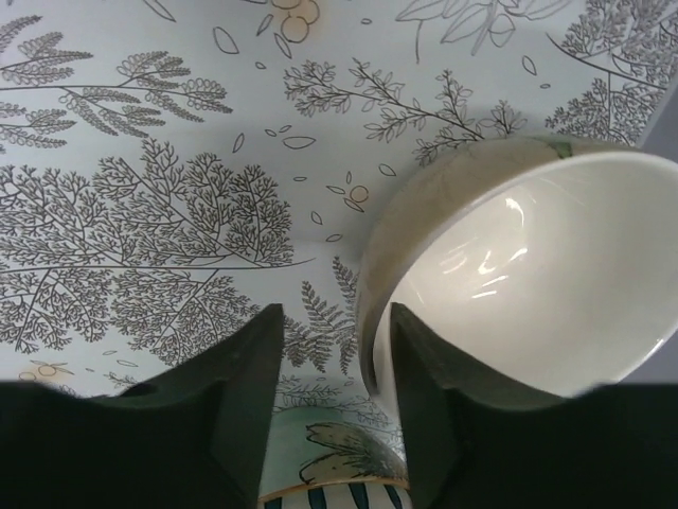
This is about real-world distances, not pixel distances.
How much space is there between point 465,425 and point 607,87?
159 mm

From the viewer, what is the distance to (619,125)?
0.17 metres

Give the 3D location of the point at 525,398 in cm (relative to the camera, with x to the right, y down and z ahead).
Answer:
(3.0, 2.2, 6.6)

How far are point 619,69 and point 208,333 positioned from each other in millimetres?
199

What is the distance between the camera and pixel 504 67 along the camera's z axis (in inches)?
5.79

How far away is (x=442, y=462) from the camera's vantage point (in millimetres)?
75

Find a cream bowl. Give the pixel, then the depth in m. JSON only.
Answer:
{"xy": [530, 276], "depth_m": 0.181}

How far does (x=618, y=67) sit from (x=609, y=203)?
0.190 ft

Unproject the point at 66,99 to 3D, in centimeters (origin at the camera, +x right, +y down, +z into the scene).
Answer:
(-8.3, -4.9, 12.6)

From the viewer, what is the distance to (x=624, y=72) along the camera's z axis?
0.516 feet

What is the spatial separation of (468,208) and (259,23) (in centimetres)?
8.5

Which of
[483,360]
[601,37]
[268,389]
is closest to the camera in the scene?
[268,389]

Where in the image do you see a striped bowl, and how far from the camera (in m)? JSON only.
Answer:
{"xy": [339, 467], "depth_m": 0.173}

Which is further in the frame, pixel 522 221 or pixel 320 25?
pixel 522 221

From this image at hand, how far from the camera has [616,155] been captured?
0.10m

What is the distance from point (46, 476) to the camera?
0.04 meters

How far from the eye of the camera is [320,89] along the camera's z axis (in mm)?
139

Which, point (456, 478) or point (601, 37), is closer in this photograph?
point (456, 478)

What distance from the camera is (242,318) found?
0.617 ft
